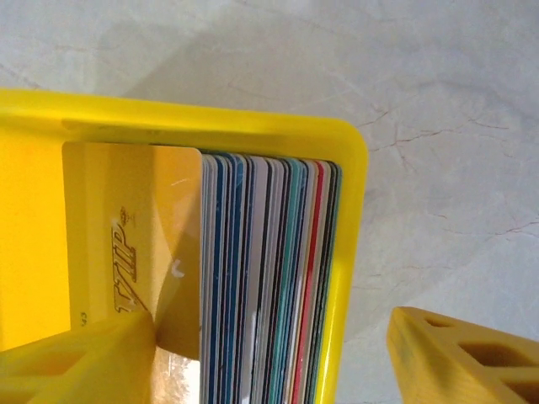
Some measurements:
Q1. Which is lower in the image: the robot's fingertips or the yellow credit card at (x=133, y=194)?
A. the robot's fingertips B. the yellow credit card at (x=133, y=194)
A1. A.

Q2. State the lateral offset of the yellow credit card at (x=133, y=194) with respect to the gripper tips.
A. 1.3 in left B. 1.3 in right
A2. A.

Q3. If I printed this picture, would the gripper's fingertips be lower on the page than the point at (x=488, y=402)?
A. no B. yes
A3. A.

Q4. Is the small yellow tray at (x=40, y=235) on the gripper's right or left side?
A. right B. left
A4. B.

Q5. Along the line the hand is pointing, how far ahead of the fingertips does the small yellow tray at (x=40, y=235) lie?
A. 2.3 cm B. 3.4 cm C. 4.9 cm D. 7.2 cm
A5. A.

